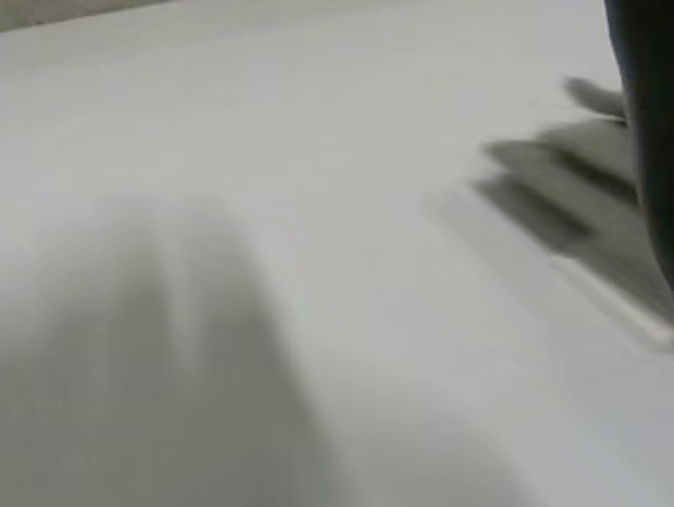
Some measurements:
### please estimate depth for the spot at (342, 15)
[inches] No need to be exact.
22

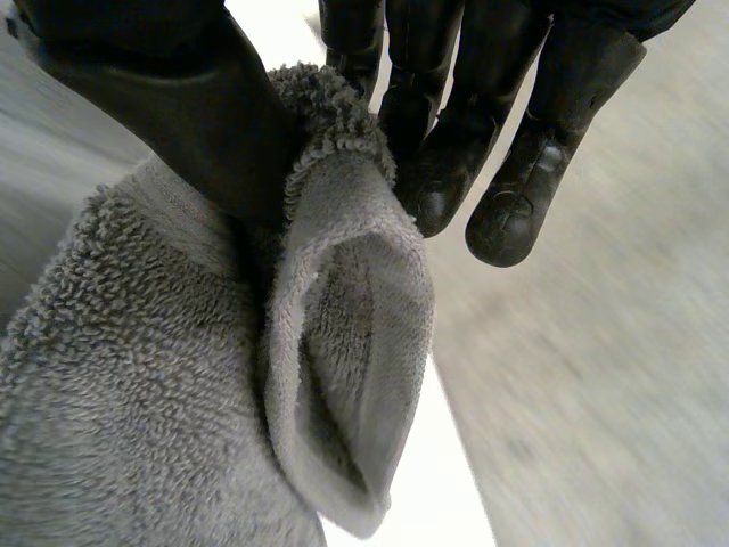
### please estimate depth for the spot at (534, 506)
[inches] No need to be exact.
21

